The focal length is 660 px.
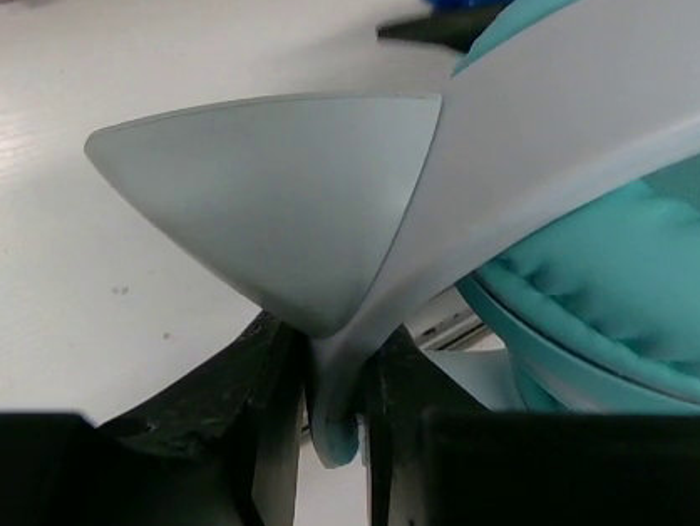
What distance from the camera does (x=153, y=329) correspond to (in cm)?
41.3

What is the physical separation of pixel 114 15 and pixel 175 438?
370 mm

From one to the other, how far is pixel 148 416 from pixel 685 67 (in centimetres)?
7.6

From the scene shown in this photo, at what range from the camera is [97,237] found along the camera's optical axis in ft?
1.286

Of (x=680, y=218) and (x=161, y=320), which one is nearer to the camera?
(x=680, y=218)

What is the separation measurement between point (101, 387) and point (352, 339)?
0.339m

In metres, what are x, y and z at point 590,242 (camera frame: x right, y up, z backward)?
(0.035, 0.003, -0.096)

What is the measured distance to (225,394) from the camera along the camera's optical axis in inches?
3.50

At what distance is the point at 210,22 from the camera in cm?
40.5

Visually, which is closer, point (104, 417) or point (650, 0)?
point (650, 0)

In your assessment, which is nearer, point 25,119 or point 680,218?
point 680,218

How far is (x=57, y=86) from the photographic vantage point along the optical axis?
0.372m

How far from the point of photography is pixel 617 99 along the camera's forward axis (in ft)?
0.254

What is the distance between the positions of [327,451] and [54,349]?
0.311m

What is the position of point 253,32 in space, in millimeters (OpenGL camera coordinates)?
(-62, 148, -418)

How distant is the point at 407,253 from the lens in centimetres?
9.6

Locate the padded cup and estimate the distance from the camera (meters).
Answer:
[697, 280], 0.095 meters

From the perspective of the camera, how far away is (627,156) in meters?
0.076
